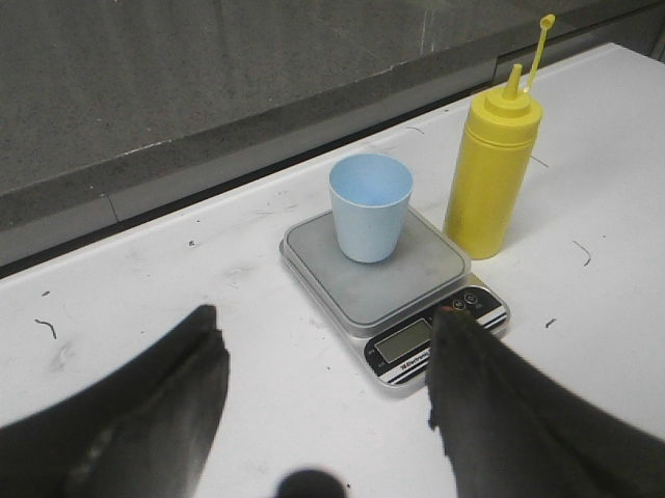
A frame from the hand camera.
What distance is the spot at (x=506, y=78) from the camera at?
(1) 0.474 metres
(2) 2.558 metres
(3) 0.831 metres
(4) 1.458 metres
3
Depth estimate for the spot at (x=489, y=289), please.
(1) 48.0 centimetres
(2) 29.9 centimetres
1
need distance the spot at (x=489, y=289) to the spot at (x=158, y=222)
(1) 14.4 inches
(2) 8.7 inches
1
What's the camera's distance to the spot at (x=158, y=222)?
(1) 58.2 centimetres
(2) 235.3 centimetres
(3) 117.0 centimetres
1
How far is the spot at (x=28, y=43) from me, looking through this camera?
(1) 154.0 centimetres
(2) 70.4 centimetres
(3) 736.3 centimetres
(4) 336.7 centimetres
2
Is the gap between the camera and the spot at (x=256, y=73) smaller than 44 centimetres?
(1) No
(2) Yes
1
